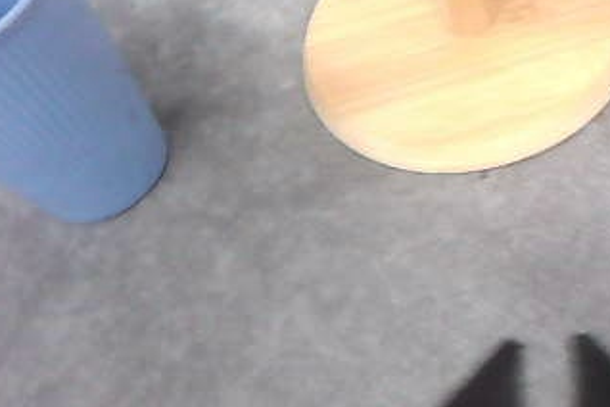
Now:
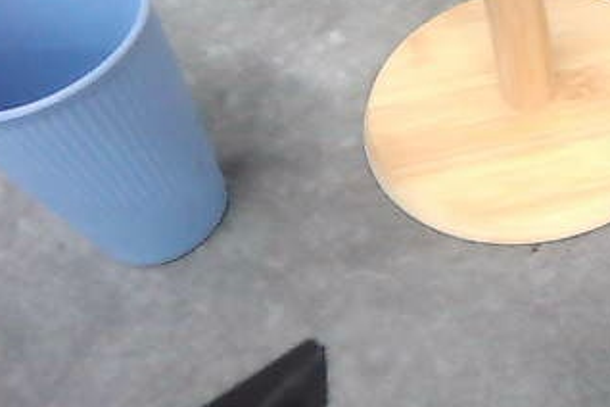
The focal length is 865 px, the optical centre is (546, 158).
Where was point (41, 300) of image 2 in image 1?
out of view
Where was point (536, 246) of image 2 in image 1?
[485, 172]
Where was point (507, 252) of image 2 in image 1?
[456, 180]
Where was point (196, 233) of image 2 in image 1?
[137, 186]
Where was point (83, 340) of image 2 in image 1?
[31, 303]
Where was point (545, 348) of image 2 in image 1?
[499, 271]
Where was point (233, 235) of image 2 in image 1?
[176, 186]
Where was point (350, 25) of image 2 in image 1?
out of view
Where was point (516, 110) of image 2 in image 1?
[456, 36]
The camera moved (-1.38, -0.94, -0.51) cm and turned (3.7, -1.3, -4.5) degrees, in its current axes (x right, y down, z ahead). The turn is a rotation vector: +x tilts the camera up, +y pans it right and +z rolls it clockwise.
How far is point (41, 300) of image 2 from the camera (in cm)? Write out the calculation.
Match in image 1: out of view, so can't triangulate
Depth by eye: about 36.0 cm
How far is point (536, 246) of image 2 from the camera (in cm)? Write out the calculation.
Match in image 1: (485, 172)
Lens distortion: small
With the camera's turn undone = (485, 172) rotated by (-3.7, 1.3, 4.5) degrees = (501, 224)
Shift in x = 501 - 536 = -35 px
Pixels from centre = 501 - 546 = -45 px
Depth = (focal length * move right - pixels from centre * move ahead) / shift = (865 * (-1.38) - (-45) * (-0.51)) / (-35) = (-1193.7 - 22.95) / (-35) = -1216.65 / (-35) = 34.8 cm
